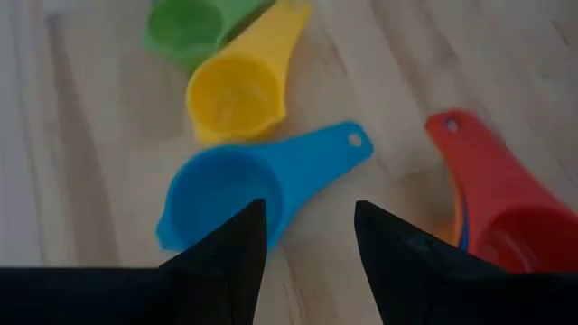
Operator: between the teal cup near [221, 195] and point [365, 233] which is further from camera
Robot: The teal cup near [221, 195]
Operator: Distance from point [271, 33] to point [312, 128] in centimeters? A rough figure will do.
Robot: Roughly 7 cm
